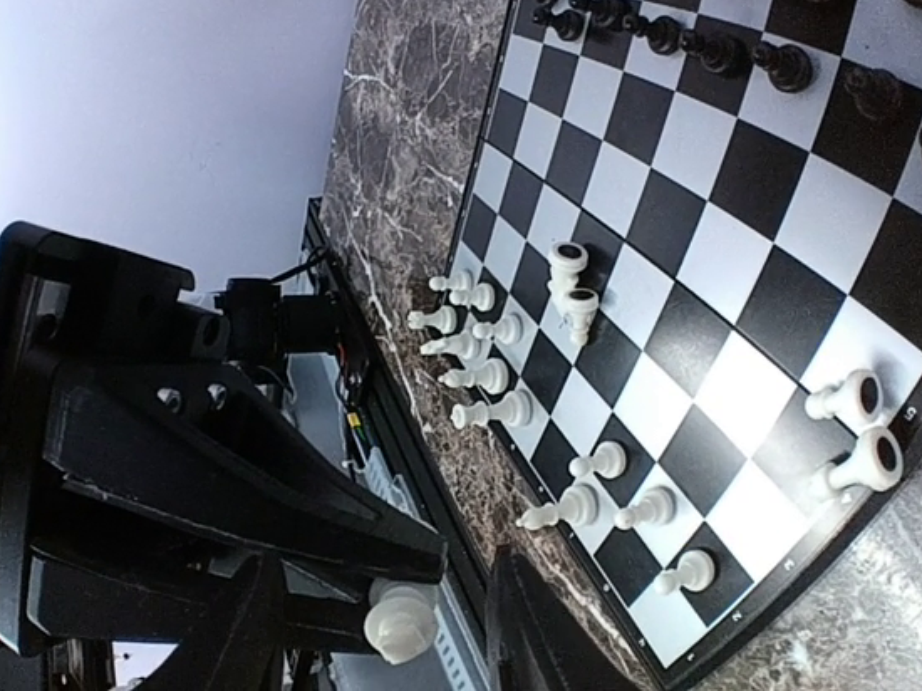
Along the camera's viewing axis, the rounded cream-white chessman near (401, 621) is 9 centimetres out.
